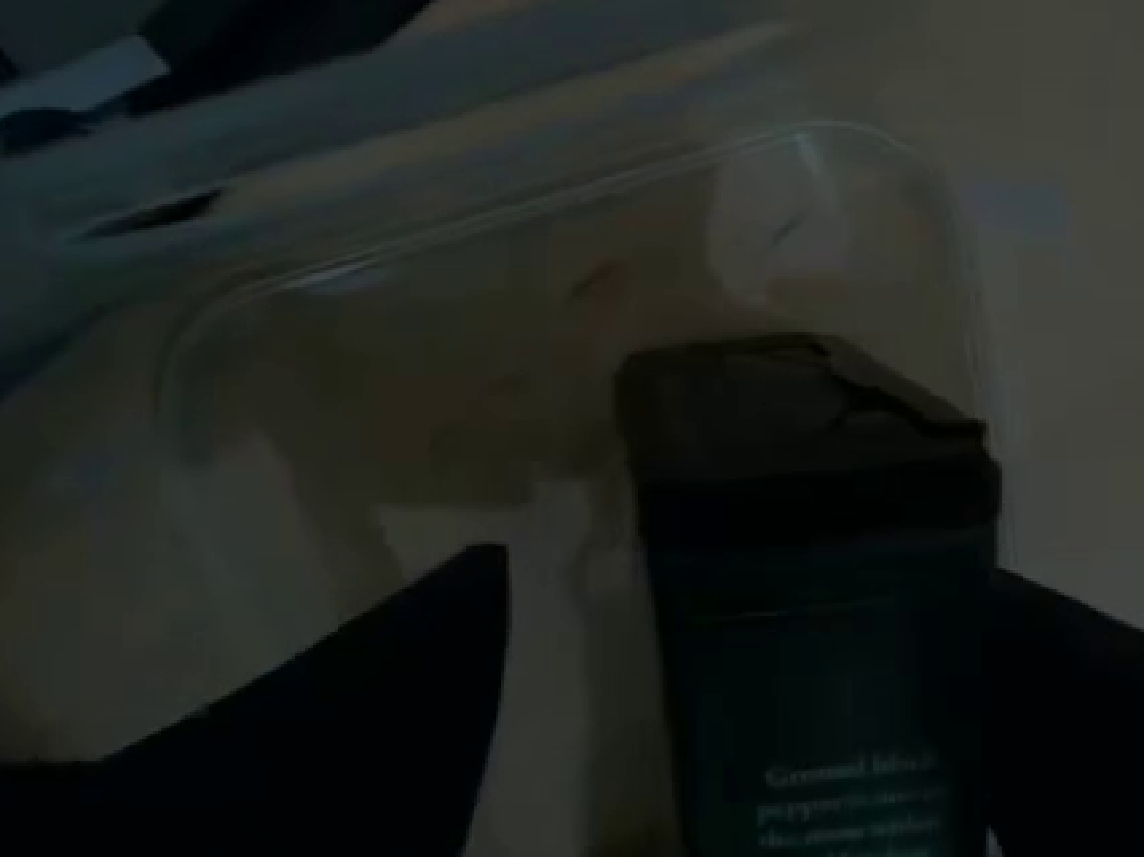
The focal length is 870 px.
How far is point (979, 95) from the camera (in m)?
0.121
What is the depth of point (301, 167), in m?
0.117
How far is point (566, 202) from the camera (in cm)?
12.1
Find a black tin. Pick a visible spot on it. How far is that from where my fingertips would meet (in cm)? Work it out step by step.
Where the fingertips would meet: pixel (730, 582), depth: about 10.9 cm
Black tin: pixel (823, 590), depth: about 8.0 cm
Forward = object depth - fingertip depth = 8.0 - 10.9 = -2.9 cm
Right of the fingertips: about 0.6 cm
Down from the fingertips: about -0.4 cm
Total distance = sqrt(forward^2 + right^2 + down^2) = sqrt((-2.9)^2 + 0.6^2 + (-0.4)^2) = 3.0 cm
